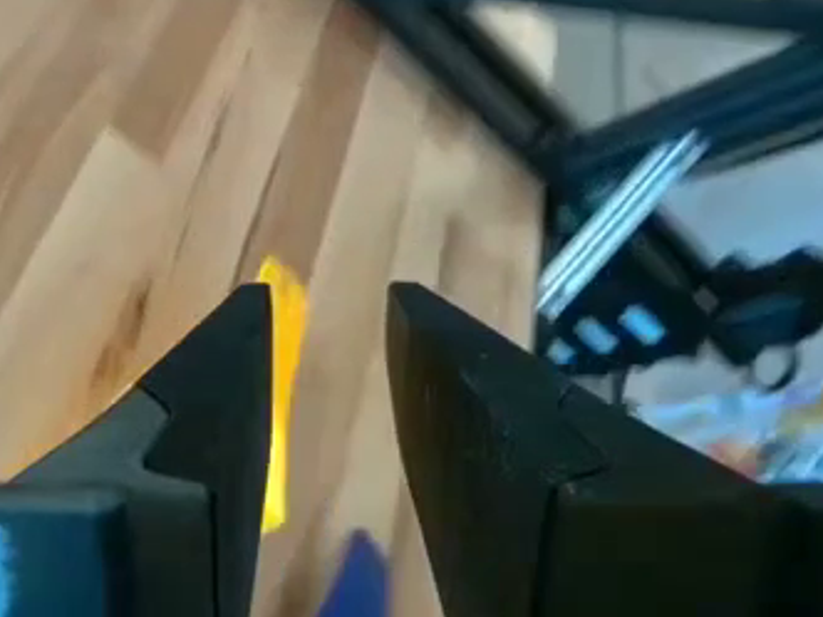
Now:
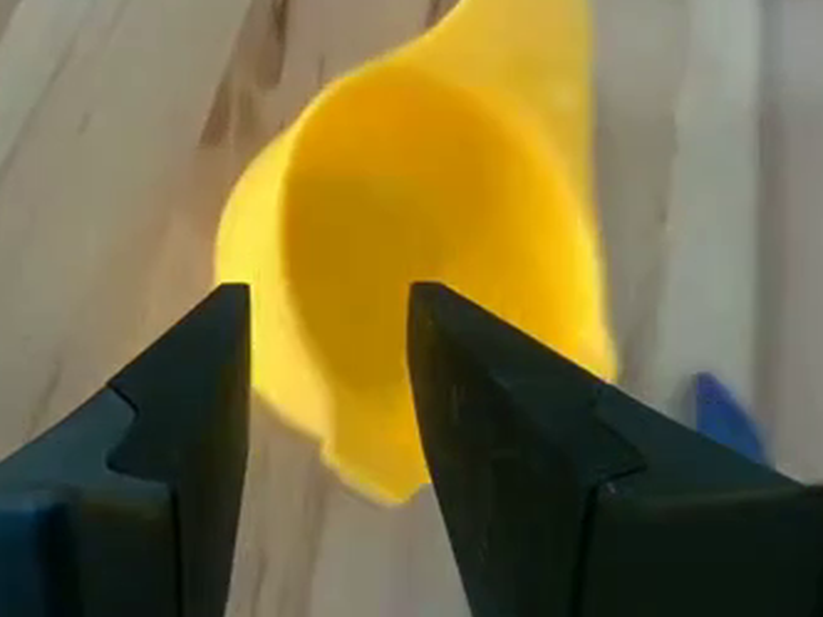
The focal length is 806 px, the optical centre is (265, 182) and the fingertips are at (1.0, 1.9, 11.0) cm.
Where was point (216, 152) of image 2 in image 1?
[100, 385]
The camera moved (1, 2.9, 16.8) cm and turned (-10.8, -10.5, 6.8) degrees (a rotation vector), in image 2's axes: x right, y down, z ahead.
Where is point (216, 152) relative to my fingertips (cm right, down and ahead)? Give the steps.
Match in image 1: (100, 385)
Lens distortion: small
Without the rotation = (100, 385) rotated by (10.8, 10.5, -6.8) degrees = (268, 235)
Shift in y = 235 − 152 = 83 px
Pixels from centre = 235 − 182 = 53 px
Depth = (focal length × move down − pixels from centre × move ahead) / shift = (806 × 2.9 − 53 × 16.8) / 83 = (2337.4 − 890.4) / 83 = 1447 / 83 = 17.4 cm
Right of the camera = (x − centre x) × depth / focal length = (216 − 265) × 17.4 / 806 = -1.1 cm
Down from the camera = (y − centre y) × depth / focal length = (152 − 182) × 17.4 / 806 = -0.6 cm
Offset = (right, down, depth) − fingertips = (-1.1, -0.6, 17.4) − (1.0, 1.9, 11.0) = (-2.1, -2.5, 6.4) cm
Between the fingers? no
